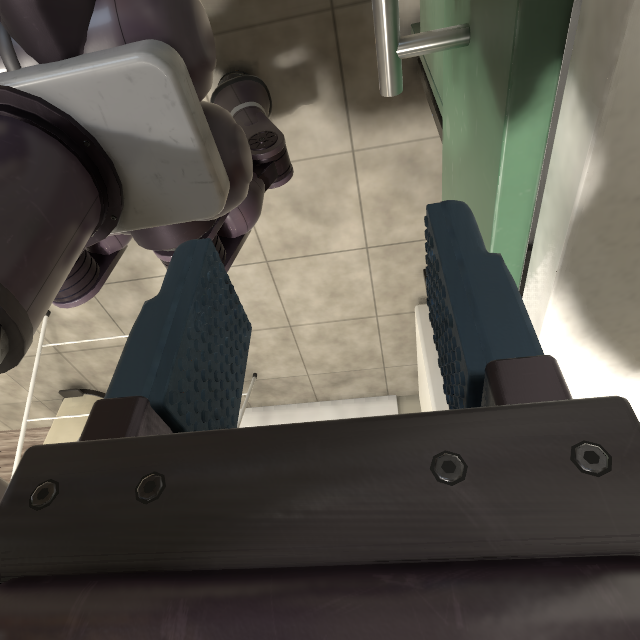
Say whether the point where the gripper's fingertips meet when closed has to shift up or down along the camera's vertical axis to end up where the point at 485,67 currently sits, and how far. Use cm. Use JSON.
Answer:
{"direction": "up", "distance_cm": 9.5}

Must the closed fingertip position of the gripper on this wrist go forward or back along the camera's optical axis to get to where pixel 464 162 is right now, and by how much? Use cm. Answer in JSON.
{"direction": "forward", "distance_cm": 12.8}

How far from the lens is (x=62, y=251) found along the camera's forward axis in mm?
429

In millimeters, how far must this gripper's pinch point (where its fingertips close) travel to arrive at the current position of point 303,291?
1344

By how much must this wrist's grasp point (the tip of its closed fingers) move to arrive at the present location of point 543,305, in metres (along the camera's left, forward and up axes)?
(-0.101, 0.077, -0.007)

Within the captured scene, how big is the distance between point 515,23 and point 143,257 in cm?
136.6

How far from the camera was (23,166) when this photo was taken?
409 mm

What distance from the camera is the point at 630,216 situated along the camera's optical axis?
0.545ft

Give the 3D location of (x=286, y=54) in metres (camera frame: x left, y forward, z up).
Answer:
(0.071, 0.951, 0.560)

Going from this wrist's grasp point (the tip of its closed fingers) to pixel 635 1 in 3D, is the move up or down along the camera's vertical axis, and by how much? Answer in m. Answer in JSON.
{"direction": "up", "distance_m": 0.069}

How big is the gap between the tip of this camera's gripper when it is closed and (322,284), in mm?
1320

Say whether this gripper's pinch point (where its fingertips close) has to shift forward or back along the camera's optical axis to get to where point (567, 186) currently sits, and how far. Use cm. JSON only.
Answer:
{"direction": "forward", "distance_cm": 3.7}

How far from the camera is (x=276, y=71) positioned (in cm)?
97.7

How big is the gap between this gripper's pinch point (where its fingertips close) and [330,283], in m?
1.316

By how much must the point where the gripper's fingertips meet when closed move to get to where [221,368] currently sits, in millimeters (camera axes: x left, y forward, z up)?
(28, -14, -26)

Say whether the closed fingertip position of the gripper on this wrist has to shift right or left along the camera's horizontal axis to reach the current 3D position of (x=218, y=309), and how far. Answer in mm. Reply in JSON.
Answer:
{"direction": "left", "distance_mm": 29}

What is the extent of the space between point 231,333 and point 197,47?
0.466 meters

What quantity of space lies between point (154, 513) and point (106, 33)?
0.515 metres

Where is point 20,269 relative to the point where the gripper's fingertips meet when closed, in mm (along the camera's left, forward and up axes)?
(250, 243, 28)

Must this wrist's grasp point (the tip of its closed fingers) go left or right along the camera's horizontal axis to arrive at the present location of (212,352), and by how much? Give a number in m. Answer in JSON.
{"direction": "left", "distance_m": 0.029}
